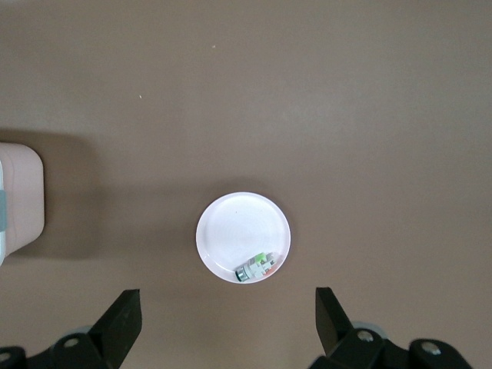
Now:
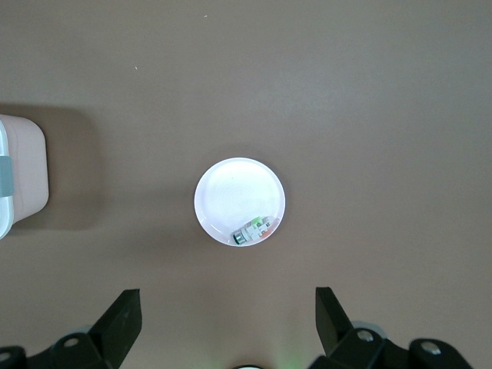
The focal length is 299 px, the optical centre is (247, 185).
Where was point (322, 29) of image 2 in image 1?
[333, 63]
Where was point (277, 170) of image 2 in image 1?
[282, 205]
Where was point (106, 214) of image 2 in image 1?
[103, 245]
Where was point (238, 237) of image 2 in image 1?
[241, 274]
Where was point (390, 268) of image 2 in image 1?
[398, 309]
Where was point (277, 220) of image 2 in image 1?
[282, 257]
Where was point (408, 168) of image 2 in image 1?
[419, 207]
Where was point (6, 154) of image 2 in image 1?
[2, 187]
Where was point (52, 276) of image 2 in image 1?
[44, 308]
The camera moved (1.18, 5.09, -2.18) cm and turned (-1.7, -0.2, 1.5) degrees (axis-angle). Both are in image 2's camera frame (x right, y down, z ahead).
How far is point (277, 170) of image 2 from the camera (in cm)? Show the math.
Same point in image 1: (282, 205)
Lens distortion: small
Without the rotation = (282, 205) rotated by (1.7, 0.2, -1.5) degrees = (283, 195)
Shift in y = 195 - 170 = 25 px
Pixels from centre = 195 - 185 = 10 px
Depth = (focal length × move down - pixels from centre × move ahead) / shift = (299 × 5.09 - 10 × (-2.18)) / 25 = (1521.91 - (-21.8)) / 25 = 1543.71 / 25 = 61.7 cm
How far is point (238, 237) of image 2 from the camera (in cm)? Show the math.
Same point in image 1: (241, 274)
Lens distortion: small
Without the rotation = (241, 274) rotated by (1.7, 0.2, -1.5) degrees = (244, 265)
Shift in y = 265 - 237 = 28 px
Pixels from centre = 265 - 185 = 80 px
Depth = (focal length × move down - pixels from centre × move ahead) / shift = (299 × 5.09 - 80 × (-2.18)) / 28 = (1521.91 - (-174.4)) / 28 = 1696.31 / 28 = 60.6 cm
